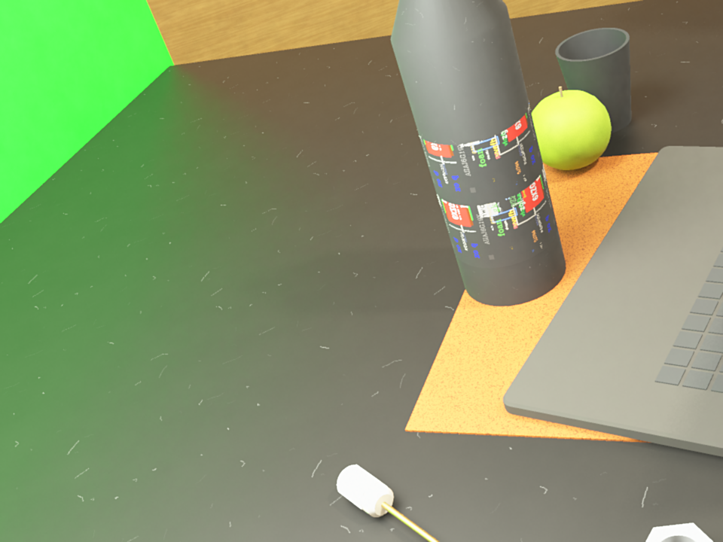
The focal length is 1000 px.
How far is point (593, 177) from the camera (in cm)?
94.9
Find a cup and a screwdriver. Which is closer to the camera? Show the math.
Cup: pixel (600, 71), depth ≈ 96.3 cm
Screwdriver: pixel (373, 497), depth ≈ 67.0 cm
Comparison: 67.0 < 96.3
Answer: screwdriver
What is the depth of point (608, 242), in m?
0.84
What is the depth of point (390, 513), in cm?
66.6
